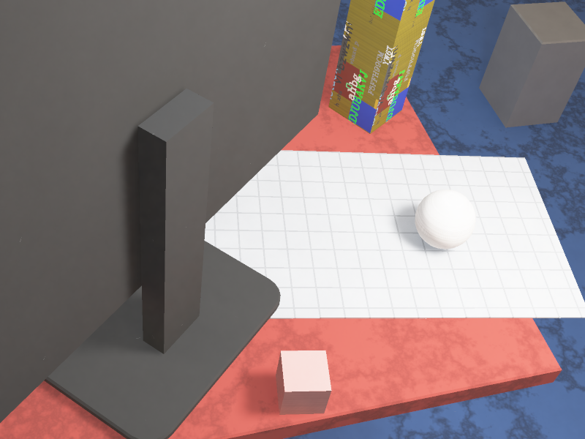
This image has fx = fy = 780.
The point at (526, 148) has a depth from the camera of 2258mm.
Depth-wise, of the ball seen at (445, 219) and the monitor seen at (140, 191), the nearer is the monitor.
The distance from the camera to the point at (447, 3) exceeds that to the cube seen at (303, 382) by 2031mm.
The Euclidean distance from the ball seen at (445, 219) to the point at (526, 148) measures 1523mm.
